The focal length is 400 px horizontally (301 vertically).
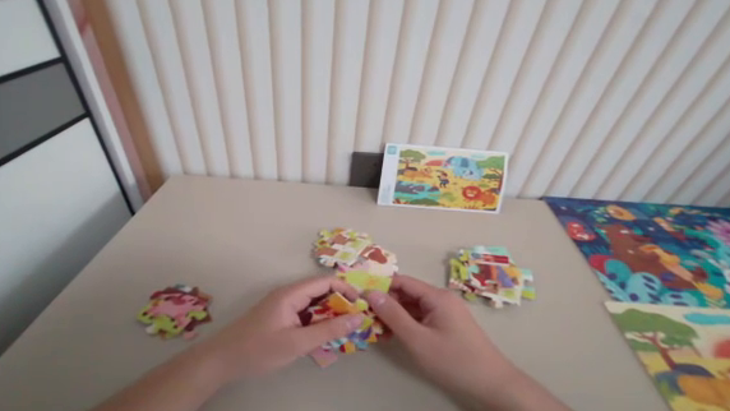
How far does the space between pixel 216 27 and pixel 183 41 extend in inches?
2.00

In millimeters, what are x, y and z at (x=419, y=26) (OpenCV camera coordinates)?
(63, -271, 413)

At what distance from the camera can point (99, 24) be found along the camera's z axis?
410 mm

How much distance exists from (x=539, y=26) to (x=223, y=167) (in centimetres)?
50.1

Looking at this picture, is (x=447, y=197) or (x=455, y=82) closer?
(x=455, y=82)

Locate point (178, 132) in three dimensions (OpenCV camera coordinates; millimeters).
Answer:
(-273, -139, 550)

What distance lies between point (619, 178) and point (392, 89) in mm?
393

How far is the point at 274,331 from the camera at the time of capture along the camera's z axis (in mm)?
343

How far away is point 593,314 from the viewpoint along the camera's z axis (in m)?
0.471

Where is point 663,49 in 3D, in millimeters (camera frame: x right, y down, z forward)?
(346, -238, 434)

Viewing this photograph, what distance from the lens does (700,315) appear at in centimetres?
48.8

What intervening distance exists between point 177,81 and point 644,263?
67.1 cm

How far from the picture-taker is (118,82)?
47.9 centimetres

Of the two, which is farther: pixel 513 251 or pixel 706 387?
pixel 513 251

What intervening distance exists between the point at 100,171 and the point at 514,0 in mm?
625

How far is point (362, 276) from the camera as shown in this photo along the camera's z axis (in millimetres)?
391

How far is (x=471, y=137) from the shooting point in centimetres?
54.7

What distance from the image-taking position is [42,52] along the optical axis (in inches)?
14.98

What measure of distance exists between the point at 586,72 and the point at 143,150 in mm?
626

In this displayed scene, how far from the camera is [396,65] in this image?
45.6cm

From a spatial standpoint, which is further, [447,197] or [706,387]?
[447,197]
